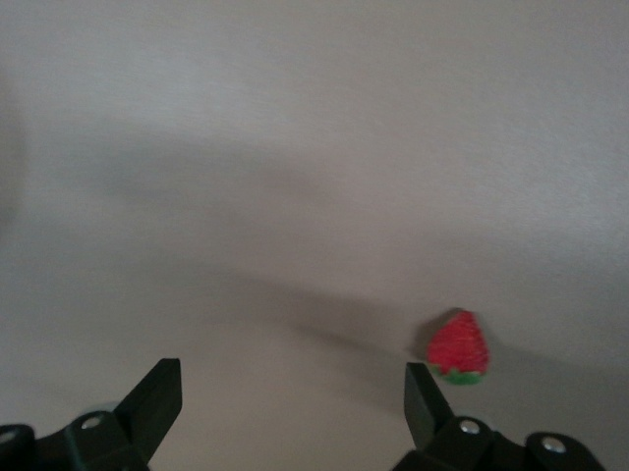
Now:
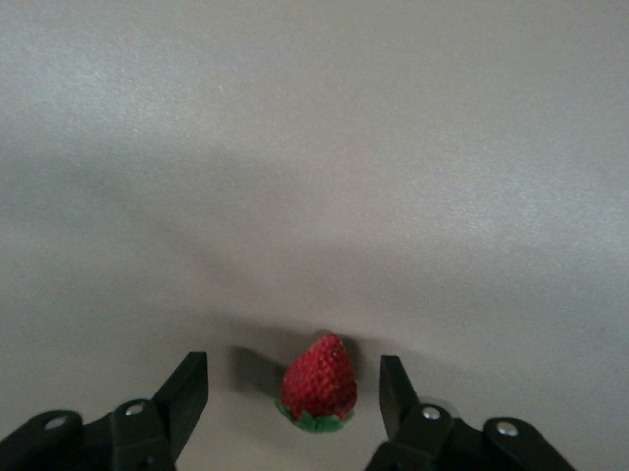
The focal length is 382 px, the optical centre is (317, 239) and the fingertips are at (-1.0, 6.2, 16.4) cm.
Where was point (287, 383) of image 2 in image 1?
[433, 348]
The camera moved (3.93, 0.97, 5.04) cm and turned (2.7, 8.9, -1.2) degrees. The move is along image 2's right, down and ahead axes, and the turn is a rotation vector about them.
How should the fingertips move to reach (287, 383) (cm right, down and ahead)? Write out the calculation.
In image 1: (433, 348)
Lens distortion: small
Without the rotation = (433, 348) rotated by (-2.7, -8.9, 1.2) degrees = (369, 365)
Shift in x = 369 - 287 = 82 px
Pixels from centre = 369 - 317 = 52 px
Depth = (focal length × move right - pixels from centre × move ahead) / shift = (382 × 3.93 - 52 × 5.04) / 82 = (1501.26 - 262.08) / 82 = 1239.18 / 82 = 15.1 cm
Right of the camera = (x - centre x) × depth / focal length = (287 - 317) × 15.1 / 382 = -1.2 cm
Down from the camera = (y - centre y) × depth / focal length = (383 - 239) × 15.1 / 382 = 5.7 cm
Offset = (right, down, depth) - fingertips = (-1.2, 5.7, 15.1) - (-1.0, 6.2, 16.4) = (-0.2, -0.5, -1.3) cm
Is that point where the fingertips would close? yes
